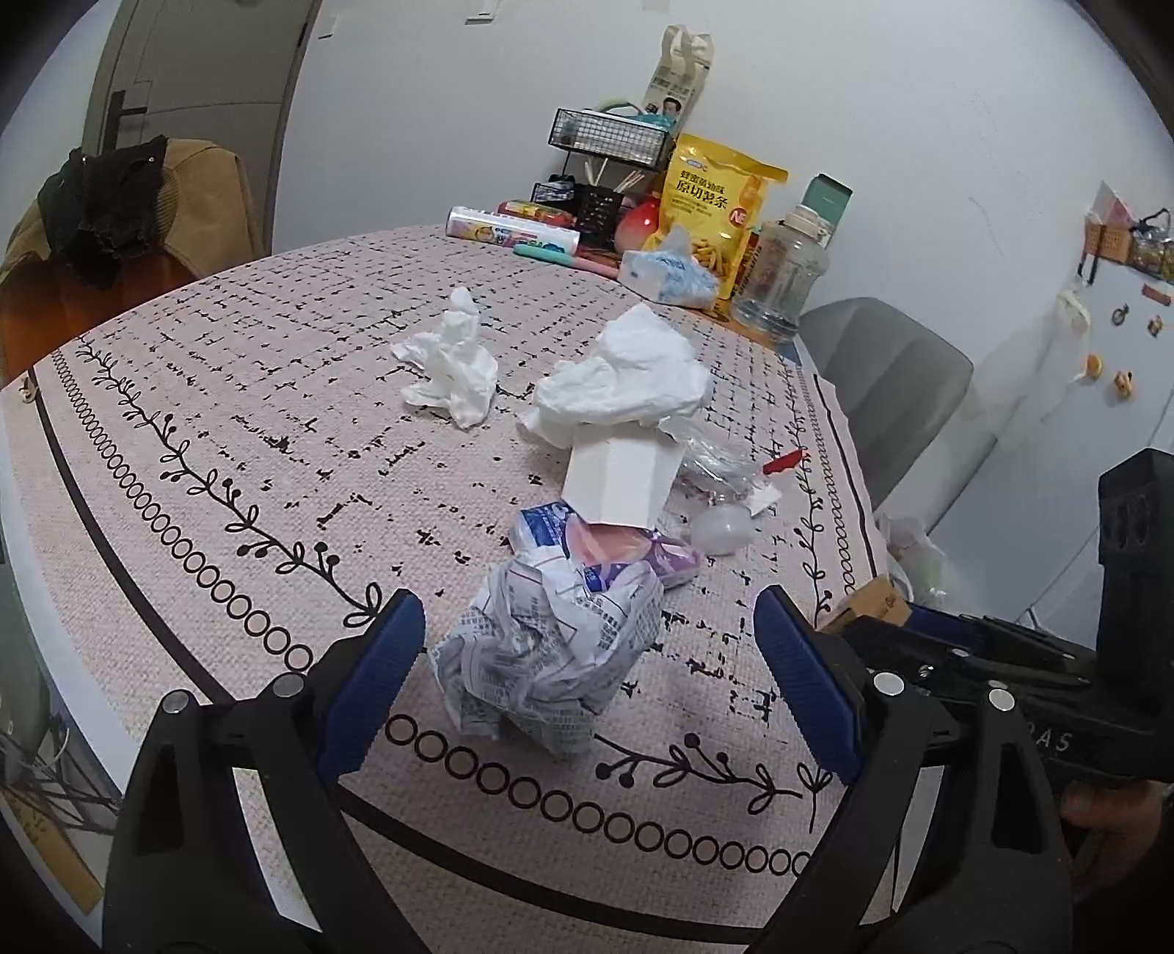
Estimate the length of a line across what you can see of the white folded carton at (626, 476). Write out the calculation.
Physical span ≈ 4.6 cm
Endpoints: (568, 464), (671, 486)
Span in the image = √((671 - 568)² + (486 - 464)²) = 105 px
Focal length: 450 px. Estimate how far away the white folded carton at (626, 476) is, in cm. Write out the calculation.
Depth = focal length × physical span / span in the image = 450 × 4.6 / 105 = 19.7 cm
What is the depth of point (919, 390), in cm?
68.0
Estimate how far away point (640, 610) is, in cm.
12.5
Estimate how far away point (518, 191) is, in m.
1.03
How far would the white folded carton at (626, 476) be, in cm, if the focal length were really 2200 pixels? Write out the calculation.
Depth = focal length × physical span / span in the image = 2200 × 4.6 / 105 = 96.4 cm
